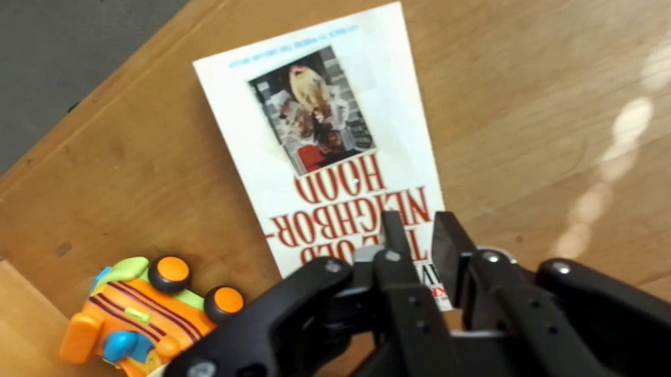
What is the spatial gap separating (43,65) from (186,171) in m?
1.139

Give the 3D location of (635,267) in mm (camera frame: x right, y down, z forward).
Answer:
(176, 47, 244)

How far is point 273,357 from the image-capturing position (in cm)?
9.1

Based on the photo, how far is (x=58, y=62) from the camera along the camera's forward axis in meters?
1.112

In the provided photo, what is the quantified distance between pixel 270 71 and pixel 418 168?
0.092 metres

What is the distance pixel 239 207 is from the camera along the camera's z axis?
27.5 centimetres

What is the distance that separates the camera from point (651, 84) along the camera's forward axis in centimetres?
20.3

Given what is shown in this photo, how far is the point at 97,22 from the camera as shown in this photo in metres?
1.040

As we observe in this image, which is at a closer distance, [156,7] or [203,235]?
[203,235]

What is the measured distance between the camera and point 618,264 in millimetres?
246

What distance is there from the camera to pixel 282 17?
219 mm

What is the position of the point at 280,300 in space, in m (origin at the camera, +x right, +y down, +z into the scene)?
(-0.014, 0.028, 0.104)

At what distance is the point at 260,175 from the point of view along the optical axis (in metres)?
0.241

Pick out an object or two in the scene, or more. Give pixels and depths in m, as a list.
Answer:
- chunky orange plastic toy vehicle (148, 314): 0.272 m
- honey-brown grained wooden desk (542, 130): 0.221 m

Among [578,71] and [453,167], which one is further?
[453,167]

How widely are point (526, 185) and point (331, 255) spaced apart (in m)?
0.119

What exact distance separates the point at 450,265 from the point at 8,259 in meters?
0.358

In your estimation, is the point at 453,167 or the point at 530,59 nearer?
the point at 530,59
